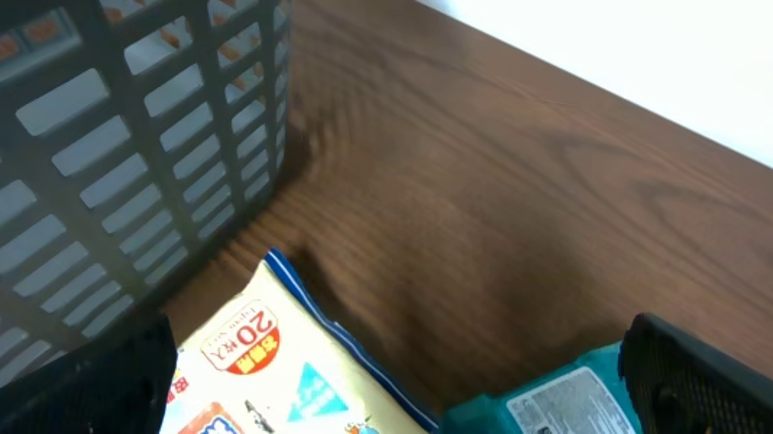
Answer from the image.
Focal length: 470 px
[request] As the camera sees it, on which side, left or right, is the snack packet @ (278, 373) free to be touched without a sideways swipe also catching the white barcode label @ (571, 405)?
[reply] Left.
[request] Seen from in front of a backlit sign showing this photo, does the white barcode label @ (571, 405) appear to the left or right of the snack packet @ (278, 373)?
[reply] Right.
